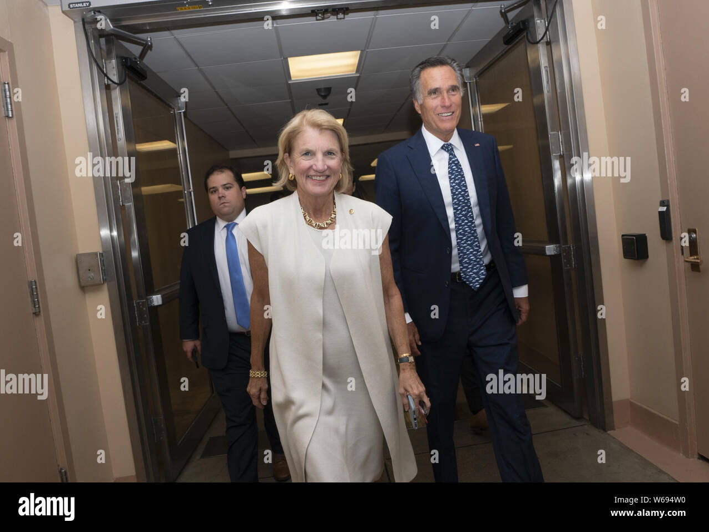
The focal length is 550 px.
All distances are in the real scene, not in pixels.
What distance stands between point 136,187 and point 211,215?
355 centimetres

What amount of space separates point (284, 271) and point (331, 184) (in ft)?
1.05

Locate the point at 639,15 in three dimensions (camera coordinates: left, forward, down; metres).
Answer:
(-1.37, 2.66, -1.20)

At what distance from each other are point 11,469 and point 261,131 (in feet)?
18.8

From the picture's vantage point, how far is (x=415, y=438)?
11.4 feet

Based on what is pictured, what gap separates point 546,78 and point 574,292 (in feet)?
4.04

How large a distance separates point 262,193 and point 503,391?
12033 millimetres

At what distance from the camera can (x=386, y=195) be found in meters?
2.26

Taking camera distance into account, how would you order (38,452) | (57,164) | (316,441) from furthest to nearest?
(57,164), (38,452), (316,441)

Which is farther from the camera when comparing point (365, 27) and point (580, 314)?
point (365, 27)

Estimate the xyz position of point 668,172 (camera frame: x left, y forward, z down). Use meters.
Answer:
(-1.46, 2.57, -0.43)

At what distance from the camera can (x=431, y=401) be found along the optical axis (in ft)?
7.53

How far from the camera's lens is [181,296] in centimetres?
285

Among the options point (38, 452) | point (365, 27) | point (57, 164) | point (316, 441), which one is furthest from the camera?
point (365, 27)

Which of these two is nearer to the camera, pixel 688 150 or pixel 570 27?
pixel 688 150

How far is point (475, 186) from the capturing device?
2.27 m

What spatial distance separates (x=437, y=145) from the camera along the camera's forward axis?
2297mm

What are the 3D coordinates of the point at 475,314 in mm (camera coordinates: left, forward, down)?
(-492, 2237, 197)

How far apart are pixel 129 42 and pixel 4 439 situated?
201 cm

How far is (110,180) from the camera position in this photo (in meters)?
2.87

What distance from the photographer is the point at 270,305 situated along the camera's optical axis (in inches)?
72.6

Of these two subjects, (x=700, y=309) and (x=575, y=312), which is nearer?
(x=700, y=309)

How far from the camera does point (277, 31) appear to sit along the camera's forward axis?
3.74 meters
